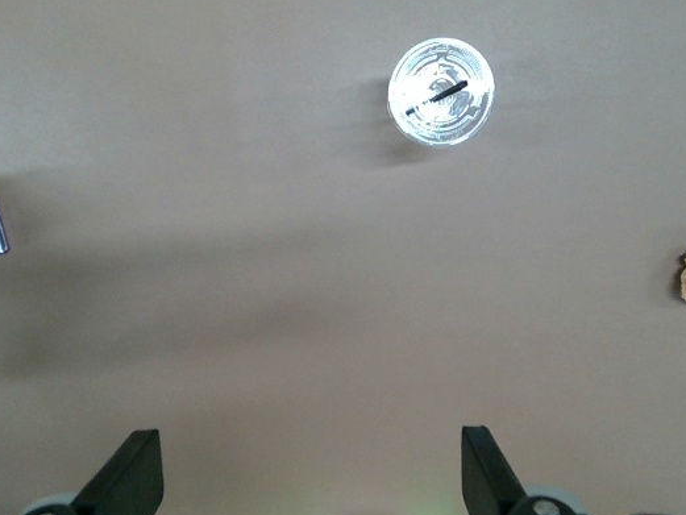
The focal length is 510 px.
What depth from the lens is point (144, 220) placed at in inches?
24.87

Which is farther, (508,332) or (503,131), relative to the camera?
(508,332)

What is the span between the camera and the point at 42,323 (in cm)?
66.1

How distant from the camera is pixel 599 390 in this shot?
679 millimetres

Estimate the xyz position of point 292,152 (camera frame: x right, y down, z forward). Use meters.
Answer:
(-0.060, -0.127, 0.614)

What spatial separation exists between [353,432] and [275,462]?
0.12m

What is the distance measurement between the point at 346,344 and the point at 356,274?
9.4cm

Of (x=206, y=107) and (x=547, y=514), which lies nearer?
(x=547, y=514)

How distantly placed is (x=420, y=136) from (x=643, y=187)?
1.087ft

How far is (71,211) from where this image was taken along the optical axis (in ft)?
2.06

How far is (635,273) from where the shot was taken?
644mm

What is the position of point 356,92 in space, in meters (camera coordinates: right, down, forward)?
(0.016, -0.194, 0.599)

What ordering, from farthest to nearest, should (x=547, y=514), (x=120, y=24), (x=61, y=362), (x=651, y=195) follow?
(x=61, y=362) → (x=651, y=195) → (x=120, y=24) → (x=547, y=514)

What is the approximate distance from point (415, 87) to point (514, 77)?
0.19 metres

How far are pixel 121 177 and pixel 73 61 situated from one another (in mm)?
143

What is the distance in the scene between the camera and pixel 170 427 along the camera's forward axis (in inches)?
27.26

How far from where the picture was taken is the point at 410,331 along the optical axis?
66.2cm

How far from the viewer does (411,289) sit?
0.65 metres

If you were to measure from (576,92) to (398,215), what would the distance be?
255mm

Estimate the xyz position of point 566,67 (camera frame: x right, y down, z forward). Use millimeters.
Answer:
(263, -223, 591)

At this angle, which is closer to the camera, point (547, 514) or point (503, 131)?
point (547, 514)

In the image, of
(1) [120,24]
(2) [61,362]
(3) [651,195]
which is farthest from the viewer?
(2) [61,362]

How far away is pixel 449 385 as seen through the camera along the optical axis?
26.67 inches
